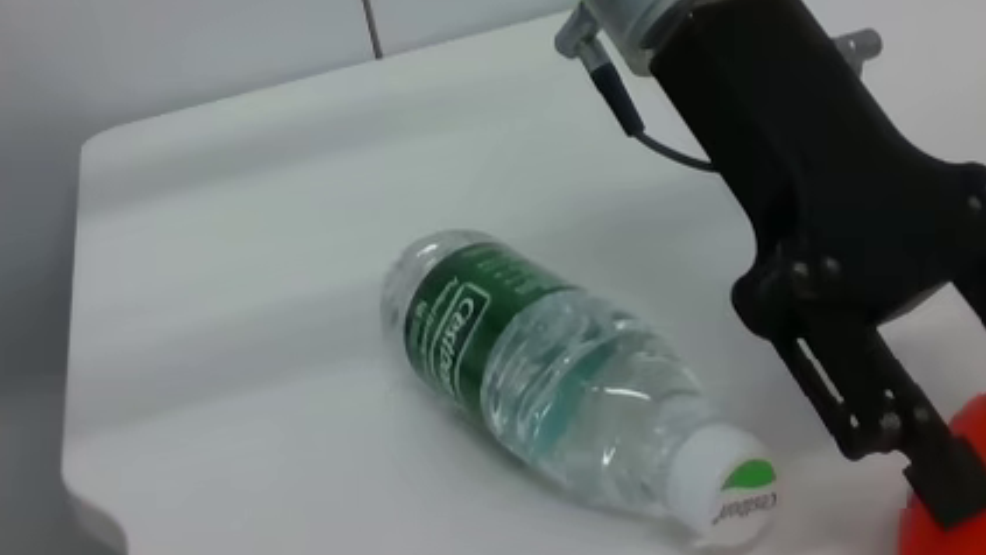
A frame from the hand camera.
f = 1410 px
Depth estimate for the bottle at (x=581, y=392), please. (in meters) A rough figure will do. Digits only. 0.45
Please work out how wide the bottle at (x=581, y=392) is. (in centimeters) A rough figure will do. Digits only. 6
